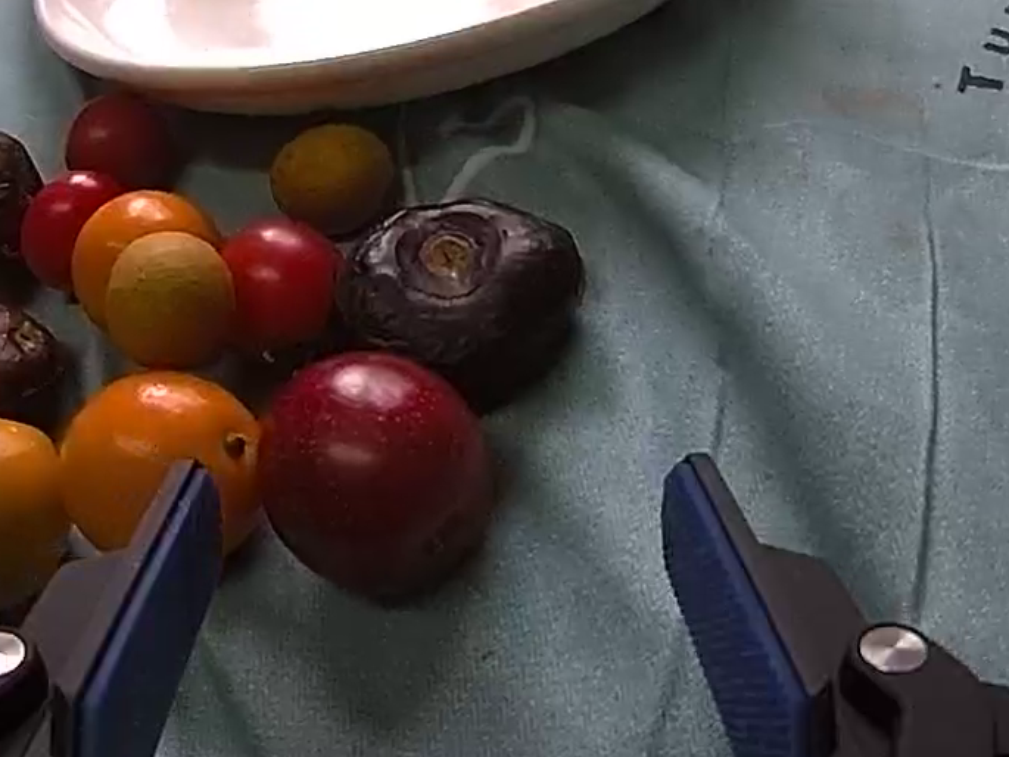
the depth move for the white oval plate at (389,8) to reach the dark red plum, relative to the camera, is closer
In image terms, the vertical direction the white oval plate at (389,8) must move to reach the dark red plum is down.
